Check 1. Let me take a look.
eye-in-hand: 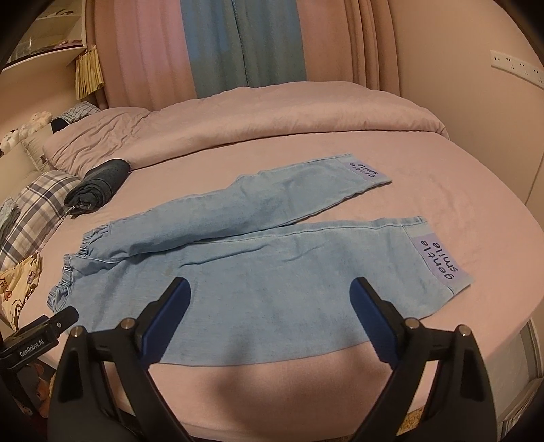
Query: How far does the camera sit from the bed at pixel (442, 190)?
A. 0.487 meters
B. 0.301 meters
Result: B.
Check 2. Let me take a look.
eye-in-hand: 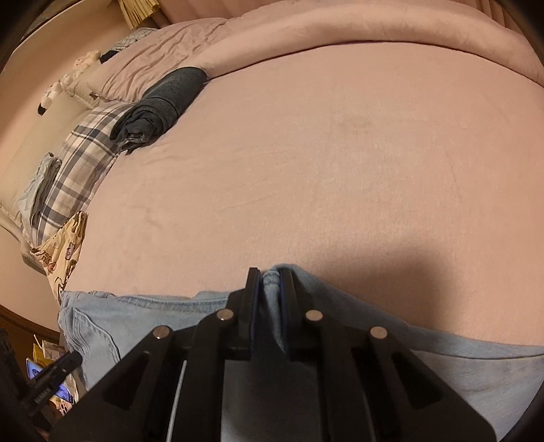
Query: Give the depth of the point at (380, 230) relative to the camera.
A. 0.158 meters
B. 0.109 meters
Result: B.
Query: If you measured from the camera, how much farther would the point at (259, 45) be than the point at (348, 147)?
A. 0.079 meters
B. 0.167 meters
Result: B.
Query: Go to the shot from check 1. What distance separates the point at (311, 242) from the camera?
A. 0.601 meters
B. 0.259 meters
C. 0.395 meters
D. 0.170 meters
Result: B.
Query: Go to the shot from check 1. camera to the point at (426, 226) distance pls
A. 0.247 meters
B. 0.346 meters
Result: A.
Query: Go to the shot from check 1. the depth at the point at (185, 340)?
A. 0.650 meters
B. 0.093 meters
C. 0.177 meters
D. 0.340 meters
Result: C.
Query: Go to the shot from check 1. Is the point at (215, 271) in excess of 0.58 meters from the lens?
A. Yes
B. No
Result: B.
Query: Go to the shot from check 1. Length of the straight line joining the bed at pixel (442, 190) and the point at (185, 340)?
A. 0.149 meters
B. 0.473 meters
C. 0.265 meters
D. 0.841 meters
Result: B.
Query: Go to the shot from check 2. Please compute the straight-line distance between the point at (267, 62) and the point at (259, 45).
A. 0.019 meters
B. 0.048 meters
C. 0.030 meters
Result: B.
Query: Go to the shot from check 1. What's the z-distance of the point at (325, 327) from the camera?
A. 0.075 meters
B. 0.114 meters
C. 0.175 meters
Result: C.
